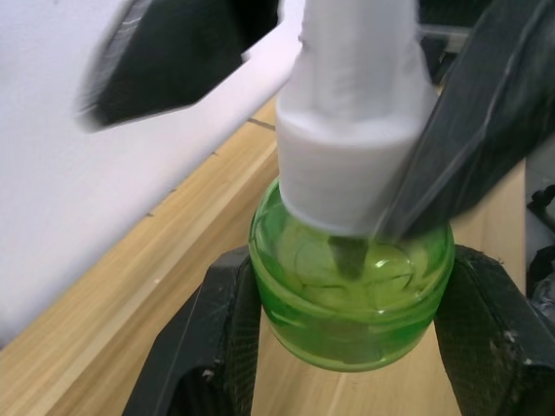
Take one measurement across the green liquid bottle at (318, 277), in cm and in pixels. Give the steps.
Physical size ≈ 3.8 cm
Endpoints: (251, 259), (436, 310)
Size in the image = √((436 − 251)² + (310 − 259)²) = 192 px
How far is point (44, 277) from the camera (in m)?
0.264
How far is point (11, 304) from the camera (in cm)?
24.8
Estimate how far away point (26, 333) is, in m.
0.236
